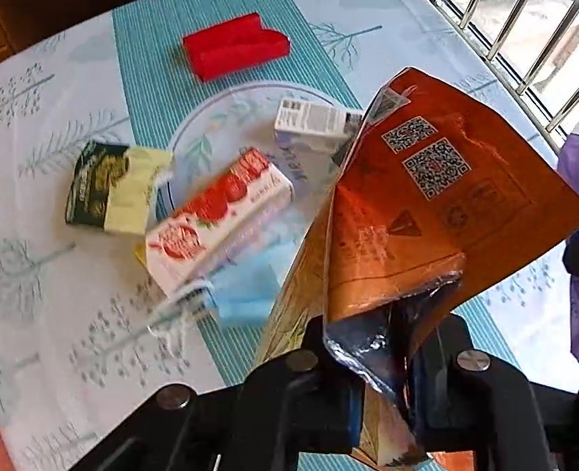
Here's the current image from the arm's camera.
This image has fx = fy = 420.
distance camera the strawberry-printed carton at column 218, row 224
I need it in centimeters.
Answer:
Roughly 32.7 cm.
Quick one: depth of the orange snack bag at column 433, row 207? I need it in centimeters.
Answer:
Roughly 9.0 cm.
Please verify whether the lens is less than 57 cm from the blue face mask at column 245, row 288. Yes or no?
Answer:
Yes.
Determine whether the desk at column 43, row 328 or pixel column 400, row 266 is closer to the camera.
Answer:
Pixel column 400, row 266.
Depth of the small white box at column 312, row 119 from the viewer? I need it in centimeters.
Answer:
Roughly 36.5 cm.
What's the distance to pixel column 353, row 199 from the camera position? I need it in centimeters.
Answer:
Roughly 10.0 cm.
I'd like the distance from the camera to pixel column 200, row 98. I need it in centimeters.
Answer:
Roughly 41.6 cm.
